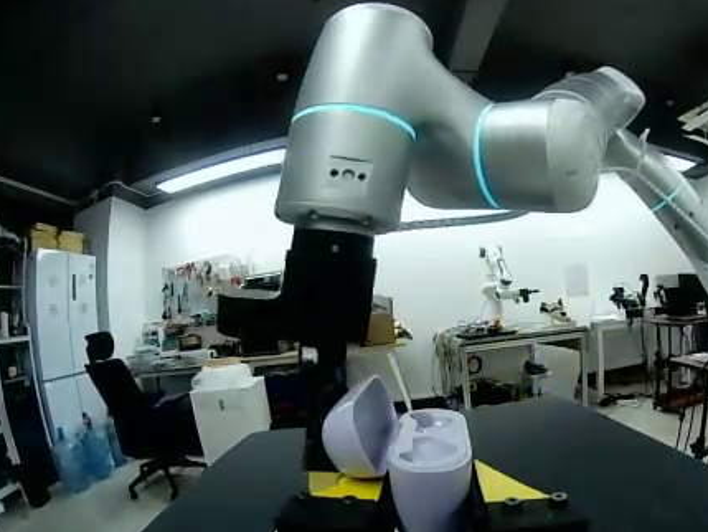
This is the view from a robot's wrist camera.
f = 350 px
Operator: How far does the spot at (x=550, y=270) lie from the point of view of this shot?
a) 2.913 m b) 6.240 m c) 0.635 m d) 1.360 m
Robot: a
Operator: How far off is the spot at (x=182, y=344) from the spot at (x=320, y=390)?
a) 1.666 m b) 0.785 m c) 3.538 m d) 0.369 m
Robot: c
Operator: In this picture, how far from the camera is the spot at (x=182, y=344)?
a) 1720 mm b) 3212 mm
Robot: b
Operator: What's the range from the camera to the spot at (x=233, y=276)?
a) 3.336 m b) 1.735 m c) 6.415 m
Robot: a
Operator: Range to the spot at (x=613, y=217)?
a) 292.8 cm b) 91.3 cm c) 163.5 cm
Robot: a
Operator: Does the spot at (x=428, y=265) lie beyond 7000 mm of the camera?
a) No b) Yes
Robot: a
